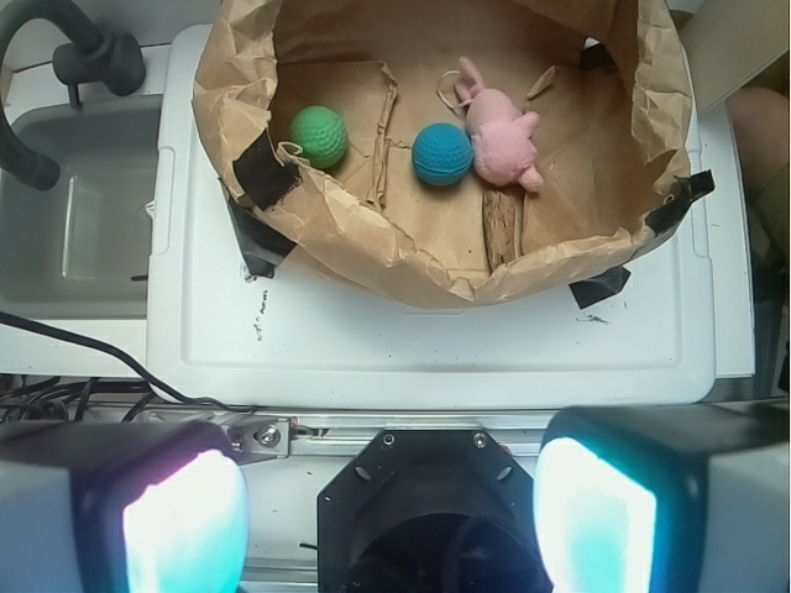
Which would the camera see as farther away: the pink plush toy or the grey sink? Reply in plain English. Comparing the pink plush toy with the grey sink, the object at greater depth is the grey sink.
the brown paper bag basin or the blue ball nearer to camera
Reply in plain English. When the brown paper bag basin and the blue ball are compared by distance to the camera, the closer is the brown paper bag basin.
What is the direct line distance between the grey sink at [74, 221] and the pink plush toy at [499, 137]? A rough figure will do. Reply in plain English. A string stretched from the grey sink to the pink plush toy would measure 0.33 meters.
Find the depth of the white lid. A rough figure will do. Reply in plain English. The camera is separated from the white lid by 0.28 meters.
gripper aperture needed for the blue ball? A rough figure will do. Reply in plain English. From the image, the width of the blue ball is estimated at 0.04 meters.
